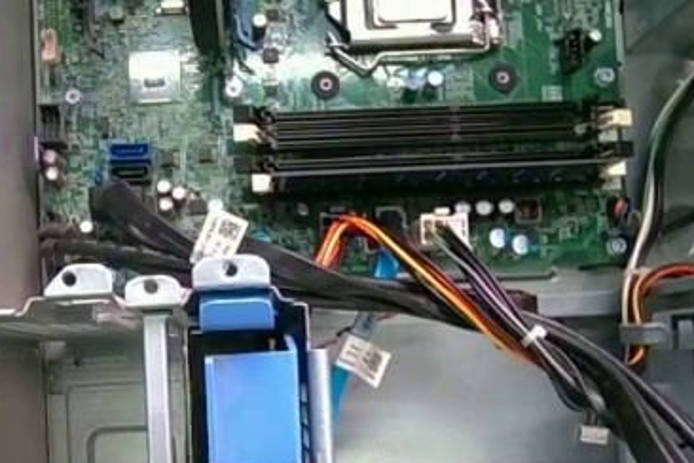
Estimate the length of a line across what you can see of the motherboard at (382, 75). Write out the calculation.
True span: about 24.3 cm
Edge pixels: (38, 75), (619, 75)
Span in pixels = 619 - 38 = 581 px
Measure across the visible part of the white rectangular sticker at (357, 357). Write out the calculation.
True span: about 1.8 cm
Edge pixels: (341, 349), (385, 371)
Span in pixels = sqrt((385 - 341)^2 + (371 - 349)^2) = 49 px
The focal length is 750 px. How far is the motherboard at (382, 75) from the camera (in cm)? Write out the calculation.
Depth = focal length * true span / span in pixels = 750 * 24.3 / 581 = 31.4 cm
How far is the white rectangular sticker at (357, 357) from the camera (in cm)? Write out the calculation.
Depth = focal length * true span / span in pixels = 750 * 1.8 / 49 = 27.6 cm
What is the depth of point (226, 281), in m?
0.168
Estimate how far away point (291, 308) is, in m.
0.178
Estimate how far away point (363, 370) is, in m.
0.273
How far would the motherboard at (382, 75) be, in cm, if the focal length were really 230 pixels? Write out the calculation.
Depth = focal length * true span / span in pixels = 230 * 24.3 / 581 = 9.6 cm
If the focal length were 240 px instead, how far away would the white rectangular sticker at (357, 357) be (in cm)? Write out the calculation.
Depth = focal length * true span / span in pixels = 240 * 1.8 / 49 = 8.8 cm
